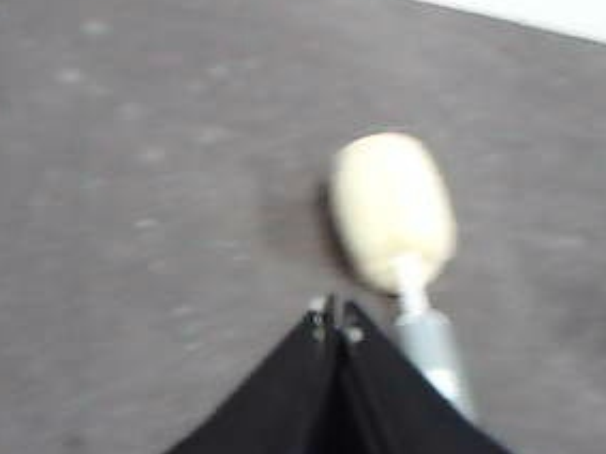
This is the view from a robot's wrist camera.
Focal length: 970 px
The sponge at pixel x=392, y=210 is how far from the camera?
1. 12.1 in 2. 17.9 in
2.
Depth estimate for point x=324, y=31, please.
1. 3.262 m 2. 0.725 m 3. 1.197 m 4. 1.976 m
2.
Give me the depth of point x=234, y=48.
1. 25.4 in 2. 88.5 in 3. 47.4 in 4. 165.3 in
1.
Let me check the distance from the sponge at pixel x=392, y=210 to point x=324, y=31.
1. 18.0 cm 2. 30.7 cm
2.
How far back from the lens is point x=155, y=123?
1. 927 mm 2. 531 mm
2.
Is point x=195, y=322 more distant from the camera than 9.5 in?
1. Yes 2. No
1.
